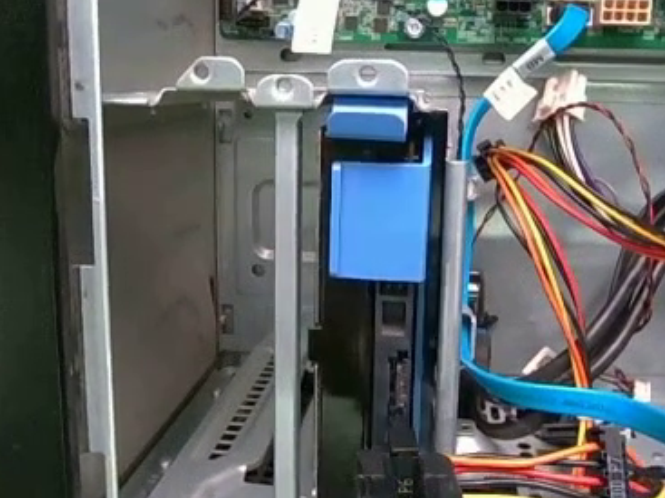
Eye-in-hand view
Along the camera's viewing axis, the spot at (58, 109) is 0.149 meters out.
Looking at the disk seen at (379, 310) and the spot at (627, 419), the camera sits closer to the disk seen at (379, 310).
The distance from the camera to the spot at (598, 4) exceeds that to the spot at (383, 86) by 0.110 meters.
The image puts the spot at (165, 410) at a depth of 0.255 meters.
The distance between the camera and the spot at (377, 89) comes out to 0.148 meters.
The spot at (401, 350) lies at roughly 0.169 meters from the camera.
